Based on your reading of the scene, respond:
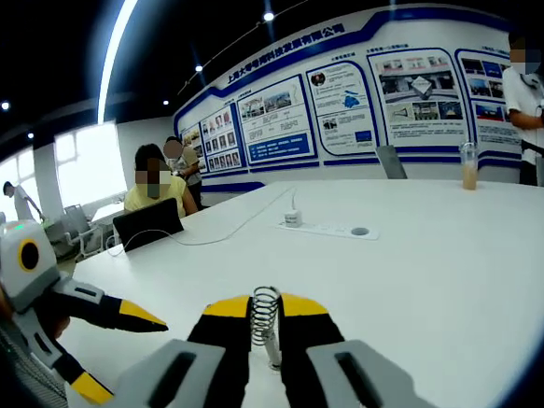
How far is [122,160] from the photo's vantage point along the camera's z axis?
11.486 feet

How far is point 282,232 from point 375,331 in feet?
1.129

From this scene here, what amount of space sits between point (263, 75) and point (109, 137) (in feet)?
12.314

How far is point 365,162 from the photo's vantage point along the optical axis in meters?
1.929

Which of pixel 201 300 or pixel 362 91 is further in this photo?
pixel 362 91

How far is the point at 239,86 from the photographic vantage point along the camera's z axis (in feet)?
8.651

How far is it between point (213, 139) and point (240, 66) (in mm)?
1464

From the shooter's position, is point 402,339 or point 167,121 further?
point 167,121

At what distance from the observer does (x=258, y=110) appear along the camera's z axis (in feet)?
8.473

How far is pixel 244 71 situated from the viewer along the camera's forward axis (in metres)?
2.465

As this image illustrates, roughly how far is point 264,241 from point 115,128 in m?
4.946

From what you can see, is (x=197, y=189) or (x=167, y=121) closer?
(x=197, y=189)

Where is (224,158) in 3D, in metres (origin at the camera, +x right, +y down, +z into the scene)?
(-0.853, -0.823, 3.391)

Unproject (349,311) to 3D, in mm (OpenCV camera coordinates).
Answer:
(96, 131, 201)

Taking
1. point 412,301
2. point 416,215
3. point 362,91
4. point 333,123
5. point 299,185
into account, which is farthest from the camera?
point 333,123

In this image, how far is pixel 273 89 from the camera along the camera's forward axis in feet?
7.535

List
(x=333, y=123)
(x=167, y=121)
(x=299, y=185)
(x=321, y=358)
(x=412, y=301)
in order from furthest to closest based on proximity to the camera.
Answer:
(x=167, y=121), (x=333, y=123), (x=299, y=185), (x=412, y=301), (x=321, y=358)

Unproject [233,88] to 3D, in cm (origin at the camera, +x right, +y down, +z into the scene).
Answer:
(-60.1, -185.6, 271.3)

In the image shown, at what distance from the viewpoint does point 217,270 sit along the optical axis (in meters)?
0.354

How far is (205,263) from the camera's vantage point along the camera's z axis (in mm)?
382

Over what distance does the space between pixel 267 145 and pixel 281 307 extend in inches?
108.36

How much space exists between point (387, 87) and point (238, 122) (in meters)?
2.229

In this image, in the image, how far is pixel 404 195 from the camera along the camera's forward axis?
56.7 cm
